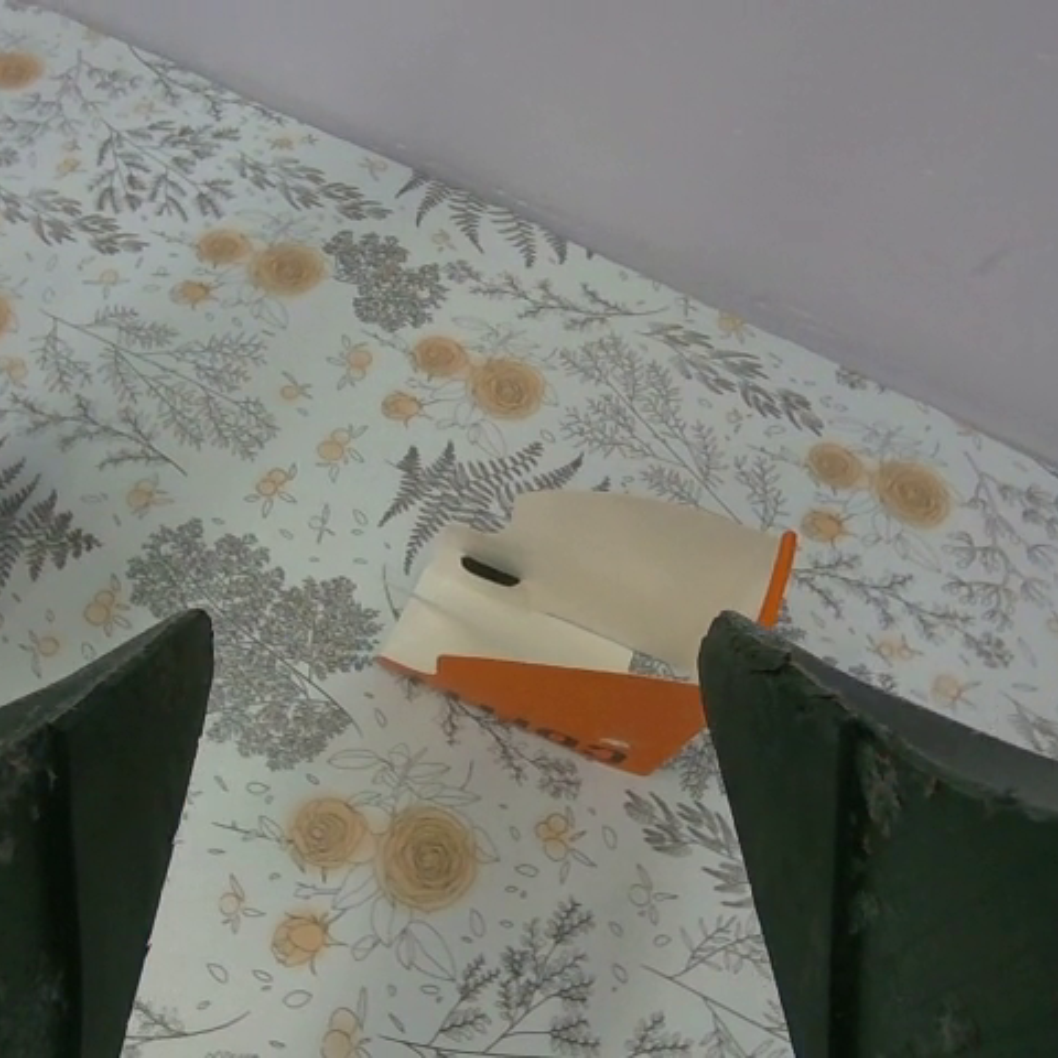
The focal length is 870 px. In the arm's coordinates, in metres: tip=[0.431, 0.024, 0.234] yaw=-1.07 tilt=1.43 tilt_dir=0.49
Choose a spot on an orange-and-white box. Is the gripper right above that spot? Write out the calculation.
Orange-and-white box: pixel (591, 629)
Spot straight below the gripper: (400, 869)
Error right in the image ≈ 0.081 m
Error up in the image ≈ 0.099 m
Image right, in the arm's axes = (cos(yaw), sin(yaw)) = (cos(-1.07), sin(-1.07)) = (0.480, -0.877)
Image up, in the arm's axes = (-sin(yaw), cos(yaw)) = (0.877, 0.480)
Move = error right × image right + error up × image up = 0.081 × (0.480, -0.877) + 0.099 × (0.877, 0.480) = (0.126, -0.024) m
New position = tip + move = (0.431, 0.024) + (0.126, -0.024) = (0.557, 0.000) m
Length of the move = √(0.126² + (-0.024)²) = 0.128 m
Lined up (within 0.02 m)? 0.128 ≥ 0.02, so no
